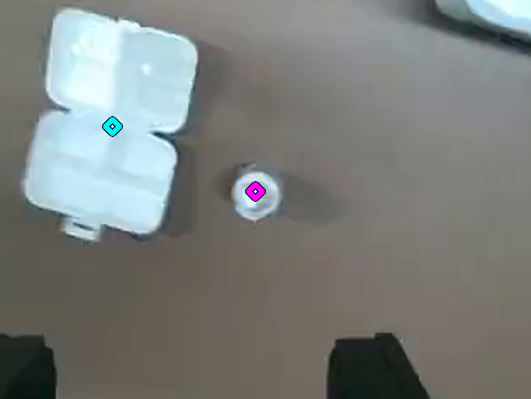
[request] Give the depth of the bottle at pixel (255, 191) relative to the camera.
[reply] around 0.462 m
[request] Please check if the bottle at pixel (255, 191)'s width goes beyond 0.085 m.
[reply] no
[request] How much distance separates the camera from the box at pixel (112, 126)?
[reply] around 0.500 m
